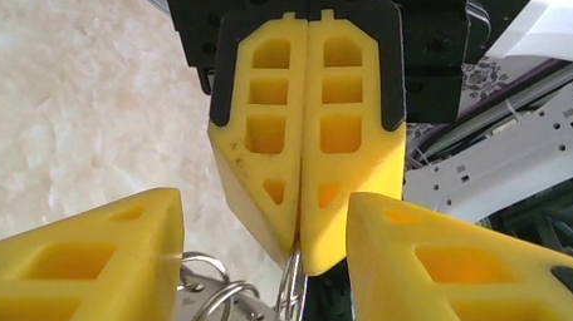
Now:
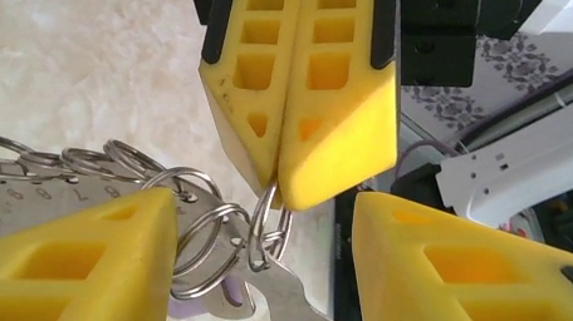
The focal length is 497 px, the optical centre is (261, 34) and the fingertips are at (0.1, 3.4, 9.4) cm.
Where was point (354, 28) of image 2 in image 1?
[363, 87]
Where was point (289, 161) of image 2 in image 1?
[310, 229]
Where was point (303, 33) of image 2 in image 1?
[312, 93]
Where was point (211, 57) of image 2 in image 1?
[220, 118]
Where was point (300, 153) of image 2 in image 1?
[321, 221]
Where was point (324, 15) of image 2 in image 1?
[331, 74]
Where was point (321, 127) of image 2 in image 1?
[339, 193]
